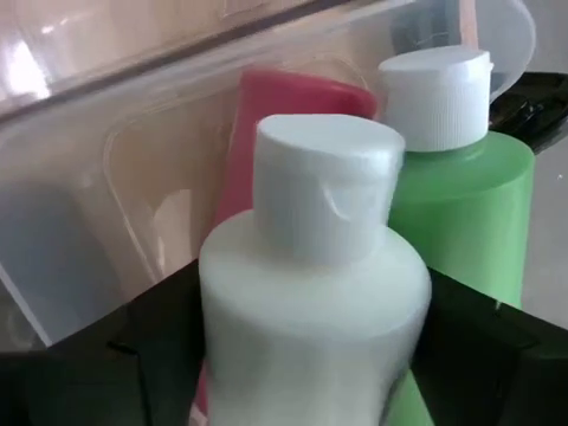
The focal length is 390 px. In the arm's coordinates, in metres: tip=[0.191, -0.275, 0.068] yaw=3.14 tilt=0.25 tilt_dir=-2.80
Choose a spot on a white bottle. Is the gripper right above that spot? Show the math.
White bottle: pixel (309, 295)
Spot straight below the gripper: (310, 274)
Error right in the image ≈ -0.013 m
Error up in the image ≈ 0.013 m, ignoring height (the point only appears below the landing spot because of the viewpoint)
Image right, in the arm's axes = (cos(yaw), sin(yaw)) = (cos(3.14), sin(3.14)) = (-1.000, 0.002)
Image up, in the arm's axes = (-sin(yaw), cos(yaw)) = (-0.002, -1.000)
Move = error right × image right + error up × image up = -0.013 × (-1.000, 0.002) + 0.013 × (-0.002, -1.000) = (0.013, -0.013) m
Target = tip + move = (0.191, -0.275) + (0.013, -0.013) = (0.204, -0.288) m
Length of the move = √(0.013² + (-0.013)²) = 0.018 m
Lined up (within 0.02 m)? 0.018 < 0.02, so yes
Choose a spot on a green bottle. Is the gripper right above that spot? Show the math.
Green bottle: pixel (464, 188)
Spot straight below the gripper: (310, 274)
Error right in the image ≈ 0.033 m
Error up in the image ≈ 0.027 m
Image right, in the arm's axes = (cos(yaw), sin(yaw)) = (cos(3.14), sin(3.14)) = (-1.000, 0.002)
Image up, in the arm's axes = (-sin(yaw), cos(yaw)) = (-0.002, -1.000)
Move = error right × image right + error up × image up = 0.033 × (-1.000, 0.002) + 0.027 × (-0.002, -1.000) = (-0.033, -0.027) m
Target = tip + move = (0.191, -0.275) + (-0.033, -0.027) = (0.158, -0.302) m
Length of the move = √((-0.033)² + (-0.027)²) = 0.043 m
Lined up (within 0.02 m)? 0.043 ≥ 0.02, so no
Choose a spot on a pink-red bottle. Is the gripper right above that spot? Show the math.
Pink-red bottle: pixel (298, 101)
Spot straight below the gripper: (310, 274)
Error right in the image ≈ 0.002 m
Error up in the image ≈ 0.047 m
Image right, in the arm's axes = (cos(yaw), sin(yaw)) = (cos(3.14), sin(3.14)) = (-1.000, 0.002)
Image up, in the arm's axes = (-sin(yaw), cos(yaw)) = (-0.002, -1.000)
Move = error right × image right + error up × image up = 0.002 × (-1.000, 0.002) + 0.047 × (-0.002, -1.000) = (-0.002, -0.047) m
Target = tip + move = (0.191, -0.275) + (-0.002, -0.047) = (0.189, -0.322) m
Length of the move = √((-0.002)² + (-0.047)²) = 0.047 m
Lined up (within 0.02 m)? 0.047 ≥ 0.02, so no
